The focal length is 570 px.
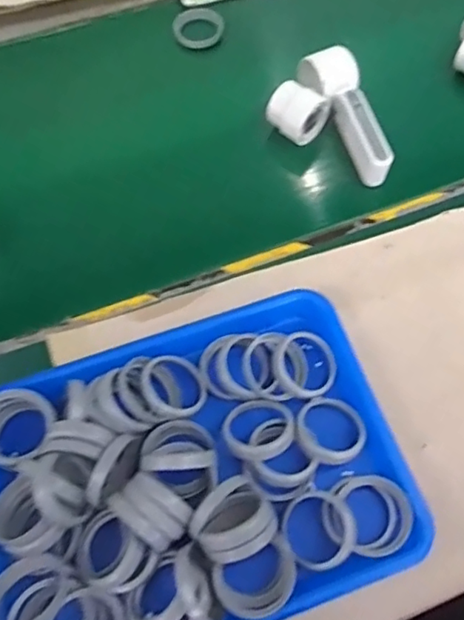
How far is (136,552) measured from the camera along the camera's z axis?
1.412ft

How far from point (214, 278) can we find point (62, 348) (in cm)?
16.0

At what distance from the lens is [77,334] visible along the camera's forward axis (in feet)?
1.819

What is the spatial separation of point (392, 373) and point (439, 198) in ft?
0.710

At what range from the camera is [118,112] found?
2.252ft

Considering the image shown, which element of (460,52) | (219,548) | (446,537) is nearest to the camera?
(219,548)

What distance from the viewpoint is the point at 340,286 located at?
55.9 cm

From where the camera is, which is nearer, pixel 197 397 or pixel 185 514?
pixel 185 514

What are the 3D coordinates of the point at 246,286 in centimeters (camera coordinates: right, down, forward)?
(1.4, -2.3, 56.8)

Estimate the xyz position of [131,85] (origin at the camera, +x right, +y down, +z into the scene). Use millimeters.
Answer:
(-119, -267, 697)

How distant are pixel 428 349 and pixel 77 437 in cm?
32.4

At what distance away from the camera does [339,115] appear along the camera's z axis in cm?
65.8

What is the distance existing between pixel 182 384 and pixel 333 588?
208 millimetres

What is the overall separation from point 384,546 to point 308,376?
15.5cm

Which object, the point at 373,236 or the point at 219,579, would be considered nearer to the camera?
the point at 219,579

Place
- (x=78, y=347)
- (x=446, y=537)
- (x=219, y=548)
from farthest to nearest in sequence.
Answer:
(x=78, y=347), (x=446, y=537), (x=219, y=548)

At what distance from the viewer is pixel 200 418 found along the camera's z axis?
0.503m

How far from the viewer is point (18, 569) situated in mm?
445

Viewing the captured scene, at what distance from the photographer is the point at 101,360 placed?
0.510 meters

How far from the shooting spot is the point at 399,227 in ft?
1.958

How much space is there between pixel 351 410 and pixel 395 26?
0.552m

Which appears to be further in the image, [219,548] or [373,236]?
[373,236]

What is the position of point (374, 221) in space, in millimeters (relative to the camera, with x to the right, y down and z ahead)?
(151, -94, 604)
